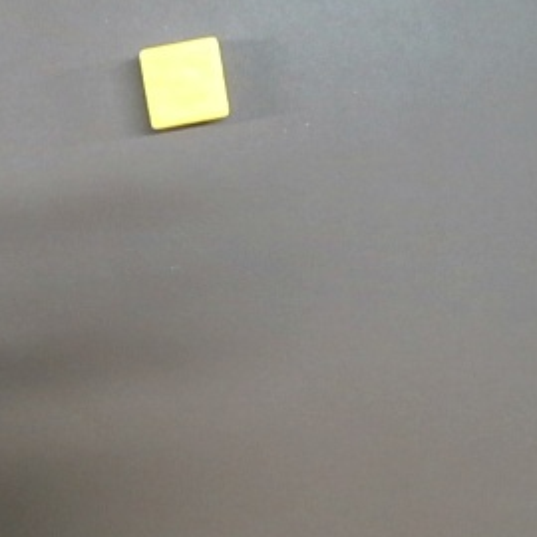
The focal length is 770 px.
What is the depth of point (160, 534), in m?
0.617
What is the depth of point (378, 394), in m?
0.583
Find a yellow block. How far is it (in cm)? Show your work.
Position in the image: (185, 90)
Endpoints: (177, 42), (191, 124)
Span in the image = √((191 - 177)² + (124 - 42)²) = 83 px
Real span ≈ 5.2 cm
Distance from the camera = focal length · real span / span in the image = 770 · 5.2 / 83 = 48.2 cm
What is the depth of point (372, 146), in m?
0.535
